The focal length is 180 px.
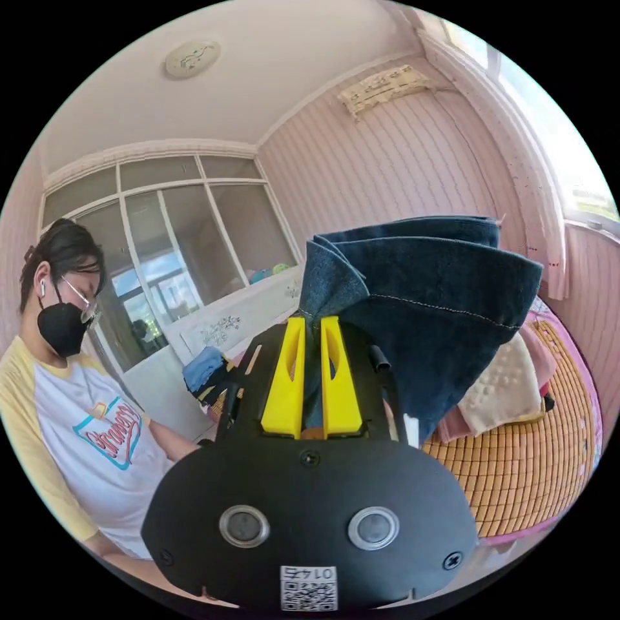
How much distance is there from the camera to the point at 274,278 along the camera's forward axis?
7.177ft

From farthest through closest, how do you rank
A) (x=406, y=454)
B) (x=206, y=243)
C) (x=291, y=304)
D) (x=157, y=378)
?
(x=291, y=304)
(x=206, y=243)
(x=157, y=378)
(x=406, y=454)

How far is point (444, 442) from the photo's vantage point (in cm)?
34.3

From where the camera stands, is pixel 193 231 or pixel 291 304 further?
pixel 291 304

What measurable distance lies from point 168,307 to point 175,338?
0.337 m

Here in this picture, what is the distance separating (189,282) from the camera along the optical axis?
1567mm

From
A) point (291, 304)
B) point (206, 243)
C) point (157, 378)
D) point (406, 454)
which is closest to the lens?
point (406, 454)

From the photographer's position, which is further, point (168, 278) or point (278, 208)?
point (278, 208)

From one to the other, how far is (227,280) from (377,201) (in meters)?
1.884

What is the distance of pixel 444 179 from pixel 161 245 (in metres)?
2.866

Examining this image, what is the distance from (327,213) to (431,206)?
1.243 metres

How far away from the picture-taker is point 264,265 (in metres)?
2.267

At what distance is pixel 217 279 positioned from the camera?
1.799 m

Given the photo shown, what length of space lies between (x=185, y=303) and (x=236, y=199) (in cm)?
147.8

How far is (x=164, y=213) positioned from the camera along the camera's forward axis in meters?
1.309

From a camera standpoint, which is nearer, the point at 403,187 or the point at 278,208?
the point at 403,187

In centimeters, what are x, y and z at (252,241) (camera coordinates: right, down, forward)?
(-77.5, -97.4, 213.7)

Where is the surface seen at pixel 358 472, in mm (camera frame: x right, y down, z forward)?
(13, 45, 40)

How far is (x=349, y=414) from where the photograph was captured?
61 millimetres

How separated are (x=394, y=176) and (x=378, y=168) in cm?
20.0

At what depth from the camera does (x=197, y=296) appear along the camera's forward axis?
163.0 centimetres

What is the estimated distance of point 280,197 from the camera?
2291mm

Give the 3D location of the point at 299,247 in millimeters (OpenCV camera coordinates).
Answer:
(-183, -1020, 2547)
